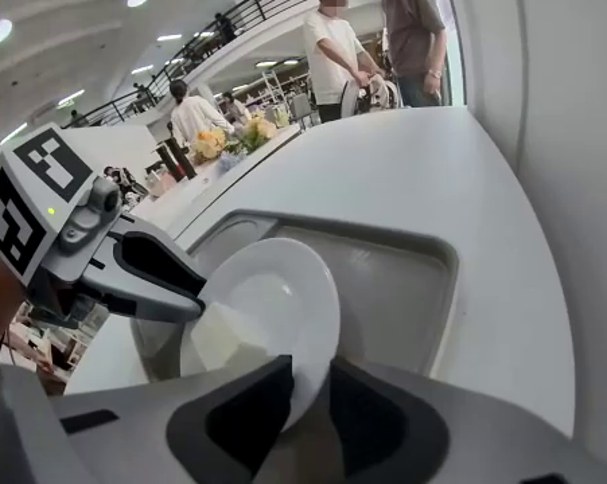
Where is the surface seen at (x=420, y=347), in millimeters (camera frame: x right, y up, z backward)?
(72, -64, -104)

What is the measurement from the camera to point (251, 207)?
14.78 inches

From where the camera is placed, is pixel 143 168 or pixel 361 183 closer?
pixel 361 183

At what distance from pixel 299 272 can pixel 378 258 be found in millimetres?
76

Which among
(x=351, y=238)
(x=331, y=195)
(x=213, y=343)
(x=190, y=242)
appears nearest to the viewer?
(x=213, y=343)

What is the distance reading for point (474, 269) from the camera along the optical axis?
137 mm

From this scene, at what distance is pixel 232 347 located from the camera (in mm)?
126

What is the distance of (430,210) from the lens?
0.210m

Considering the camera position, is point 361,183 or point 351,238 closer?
point 351,238

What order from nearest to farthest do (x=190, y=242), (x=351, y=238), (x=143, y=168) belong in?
1. (x=351, y=238)
2. (x=190, y=242)
3. (x=143, y=168)

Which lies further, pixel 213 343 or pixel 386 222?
pixel 386 222

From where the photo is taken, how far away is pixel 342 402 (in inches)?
3.09

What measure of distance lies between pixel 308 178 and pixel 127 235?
31.7 centimetres

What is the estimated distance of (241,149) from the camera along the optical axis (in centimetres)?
75.9

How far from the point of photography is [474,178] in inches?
8.98

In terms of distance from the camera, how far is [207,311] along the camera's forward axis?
5.96 inches

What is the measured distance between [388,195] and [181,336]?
29.5 cm

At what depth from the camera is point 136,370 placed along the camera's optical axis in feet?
0.590

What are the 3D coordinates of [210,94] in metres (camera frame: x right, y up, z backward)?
(-2.386, 3.826, -4.429)

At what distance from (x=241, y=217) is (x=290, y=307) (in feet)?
0.692

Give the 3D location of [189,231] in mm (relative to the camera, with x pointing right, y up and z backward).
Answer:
(-251, 25, -416)

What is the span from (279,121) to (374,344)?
4425mm

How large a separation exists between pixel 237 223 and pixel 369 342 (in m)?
0.248
